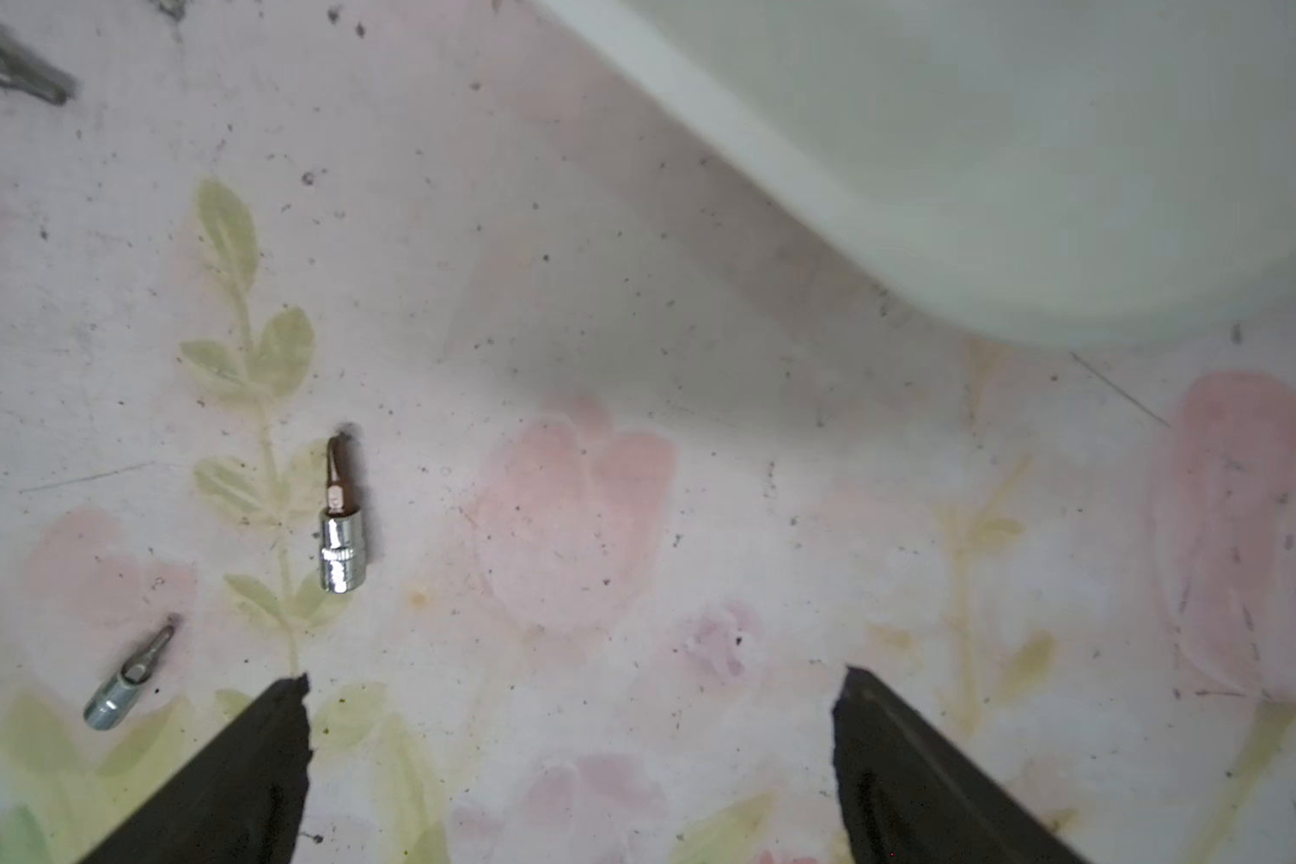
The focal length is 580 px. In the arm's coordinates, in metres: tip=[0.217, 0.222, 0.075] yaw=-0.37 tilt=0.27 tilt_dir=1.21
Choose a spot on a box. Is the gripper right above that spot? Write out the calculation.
Box: at (997, 94)
Going straight down, the gripper lands at: (569, 523)
Error right in the picture ≈ 0.094 m
Error up in the picture ≈ 0.102 m
Picture right, in the arm's axes = (cos(yaw), sin(yaw)) = (cos(-0.37), sin(-0.37)) = (0.932, -0.362)
Picture up, in the arm's axes = (-sin(yaw), cos(yaw)) = (0.362, 0.932)
Move = error right * picture right + error up * picture up = 0.094 * (0.932, -0.362) + 0.102 * (0.362, 0.932) = (0.125, 0.061) m
Goal = tip + move = (0.217, 0.222) + (0.125, 0.061) = (0.342, 0.283) m
Distance to move = sqrt(0.125^2 + 0.061^2) = 0.139 m
Lined up (within 0.02 m)? 0.139 >= 0.02, so no
